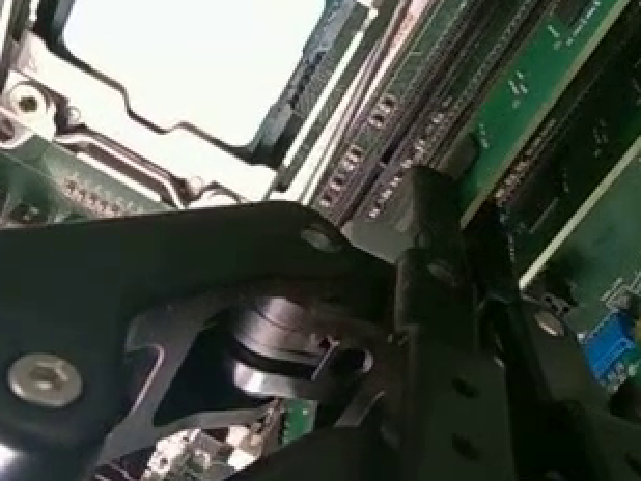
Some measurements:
**Question:** Camera distance of the spot at pixel (411,195)?
(1) 7.4 centimetres
(2) 10.7 centimetres
(3) 15.4 centimetres
**Answer:** 3

**Question:** is the spot at pixel (633,434) closer than 20 centimetres to the camera
(1) Yes
(2) No
**Answer:** 1

**Question:** Camera-to-spot at pixel (233,266) range?
(1) 10.6 centimetres
(2) 15.0 centimetres
(3) 21.2 centimetres
(4) 7.5 centimetres
**Answer:** 1

**Question:** I'd like to know how much farther the spot at pixel (175,459) is than the spot at pixel (444,218) from where the camera is.
(1) 5.1 centimetres
(2) 8.4 centimetres
**Answer:** 2

**Question:** Give the depth of the spot at pixel (380,88) relative to the camera.
(1) 44.7 centimetres
(2) 27.5 centimetres
(3) 16.9 centimetres
**Answer:** 3

**Question:** Give me the range from the camera to the spot at pixel (417,295).
(1) 11.9 centimetres
(2) 19.0 centimetres
**Answer:** 1

**Question:** distance between the spot at pixel (380,88) and the spot at pixel (417,295)?
(1) 3.0 centimetres
(2) 6.3 centimetres
**Answer:** 2

